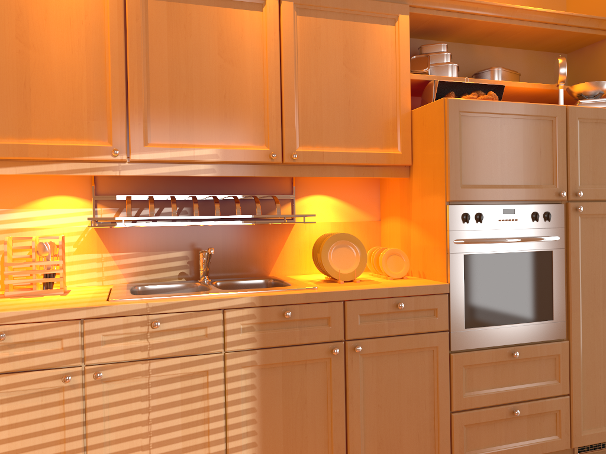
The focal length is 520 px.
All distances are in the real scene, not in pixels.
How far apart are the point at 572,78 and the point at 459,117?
4.34 feet

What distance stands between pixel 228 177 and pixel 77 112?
71 centimetres

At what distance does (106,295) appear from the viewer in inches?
75.2

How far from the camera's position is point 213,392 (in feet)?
5.89

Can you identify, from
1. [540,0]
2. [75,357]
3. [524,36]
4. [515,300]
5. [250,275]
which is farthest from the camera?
[540,0]

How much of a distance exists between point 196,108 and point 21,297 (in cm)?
95

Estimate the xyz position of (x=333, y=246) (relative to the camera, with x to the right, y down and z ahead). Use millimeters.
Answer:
(128, 81, 2204)

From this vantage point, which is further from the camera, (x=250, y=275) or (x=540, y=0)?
(x=540, y=0)

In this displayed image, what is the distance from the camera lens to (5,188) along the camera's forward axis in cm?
213

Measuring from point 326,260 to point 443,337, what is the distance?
21.9 inches

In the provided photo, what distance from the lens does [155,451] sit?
5.73 ft

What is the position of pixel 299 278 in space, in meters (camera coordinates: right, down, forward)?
(-0.01, 0.23, 2.36)

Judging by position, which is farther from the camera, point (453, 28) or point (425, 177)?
point (453, 28)

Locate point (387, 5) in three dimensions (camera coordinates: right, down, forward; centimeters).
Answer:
(37, -97, 229)

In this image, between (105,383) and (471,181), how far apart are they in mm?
1553

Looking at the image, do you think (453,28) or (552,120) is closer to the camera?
(552,120)

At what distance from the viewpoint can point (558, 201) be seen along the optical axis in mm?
2273

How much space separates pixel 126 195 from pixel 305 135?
81 cm

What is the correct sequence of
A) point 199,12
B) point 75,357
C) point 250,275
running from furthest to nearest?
point 250,275
point 199,12
point 75,357

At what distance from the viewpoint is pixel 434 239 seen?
85.7 inches

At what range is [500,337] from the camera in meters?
2.16

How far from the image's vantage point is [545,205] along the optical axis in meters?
2.23

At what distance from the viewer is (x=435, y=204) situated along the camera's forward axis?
7.11 feet
